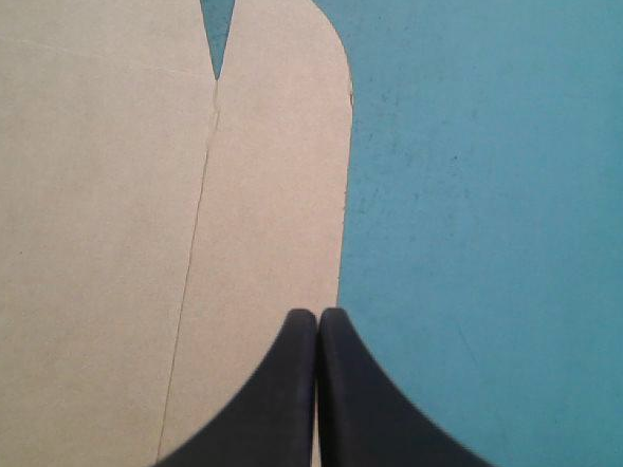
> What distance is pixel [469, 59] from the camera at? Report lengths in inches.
16.1 inches.
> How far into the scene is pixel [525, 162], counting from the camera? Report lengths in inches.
15.7 inches.
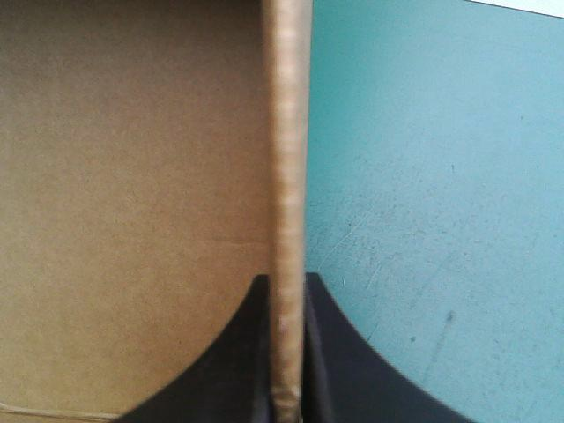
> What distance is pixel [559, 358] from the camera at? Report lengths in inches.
14.0 inches.
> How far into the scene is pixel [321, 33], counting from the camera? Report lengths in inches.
21.1 inches.
